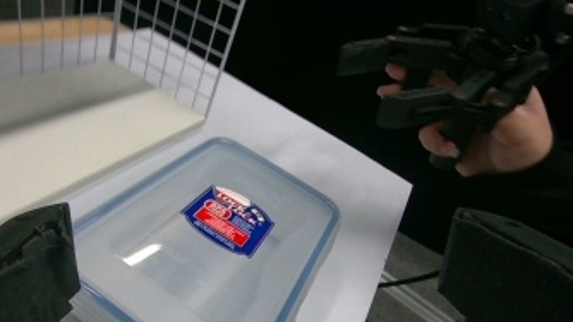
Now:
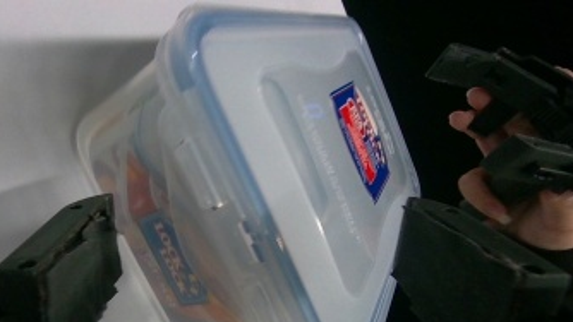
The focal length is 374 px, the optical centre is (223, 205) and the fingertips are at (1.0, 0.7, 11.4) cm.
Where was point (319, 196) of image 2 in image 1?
[180, 287]
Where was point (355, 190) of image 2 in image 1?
[221, 261]
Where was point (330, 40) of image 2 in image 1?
[185, 171]
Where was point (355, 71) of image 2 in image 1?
[222, 171]
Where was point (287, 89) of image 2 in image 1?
[136, 237]
